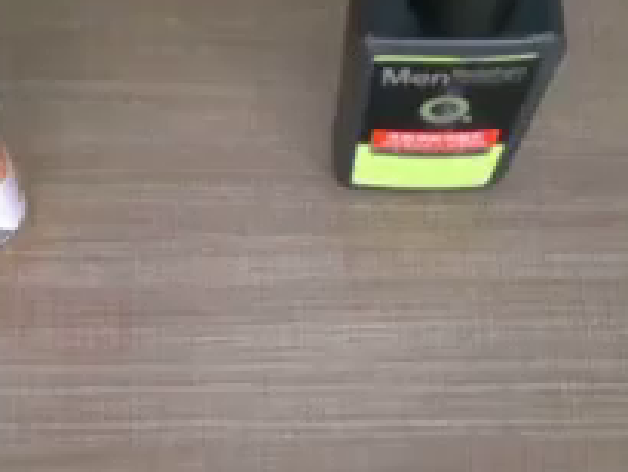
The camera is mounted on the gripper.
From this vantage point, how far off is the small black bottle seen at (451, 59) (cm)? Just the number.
30.6
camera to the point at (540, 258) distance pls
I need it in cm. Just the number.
37.9
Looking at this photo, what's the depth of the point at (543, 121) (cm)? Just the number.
40.4
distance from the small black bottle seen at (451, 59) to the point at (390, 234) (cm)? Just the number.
9.0
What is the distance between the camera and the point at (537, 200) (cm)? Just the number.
38.9
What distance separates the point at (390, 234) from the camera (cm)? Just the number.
38.0
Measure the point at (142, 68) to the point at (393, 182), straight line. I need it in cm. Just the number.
11.0
